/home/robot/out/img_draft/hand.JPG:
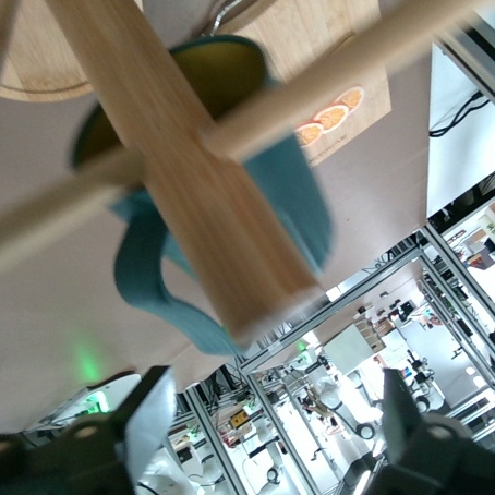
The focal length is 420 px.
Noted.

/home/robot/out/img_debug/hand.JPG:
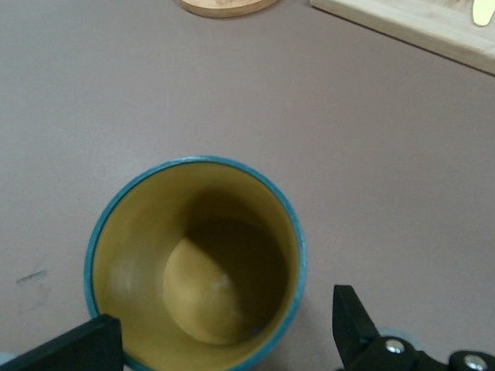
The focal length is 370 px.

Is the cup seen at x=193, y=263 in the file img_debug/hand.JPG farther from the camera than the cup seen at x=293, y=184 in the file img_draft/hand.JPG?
Yes
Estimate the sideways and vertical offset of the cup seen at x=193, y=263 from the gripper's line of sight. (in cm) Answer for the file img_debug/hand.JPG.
left 2.2, up 0.3
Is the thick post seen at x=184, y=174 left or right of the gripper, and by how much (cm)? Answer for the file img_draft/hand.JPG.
left 1.7
